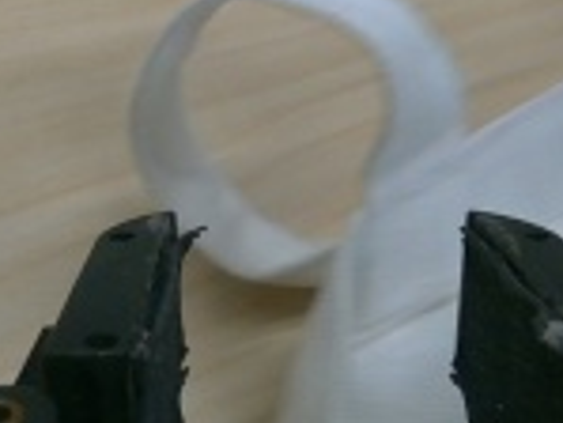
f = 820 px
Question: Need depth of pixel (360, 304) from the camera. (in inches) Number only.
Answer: 6.8

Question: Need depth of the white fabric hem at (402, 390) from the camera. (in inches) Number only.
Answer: 6.6

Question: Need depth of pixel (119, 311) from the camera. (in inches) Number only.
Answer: 3.2

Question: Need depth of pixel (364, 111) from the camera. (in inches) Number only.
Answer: 8.4

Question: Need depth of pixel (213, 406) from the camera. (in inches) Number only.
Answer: 6.2

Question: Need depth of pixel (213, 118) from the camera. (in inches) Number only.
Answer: 7.6

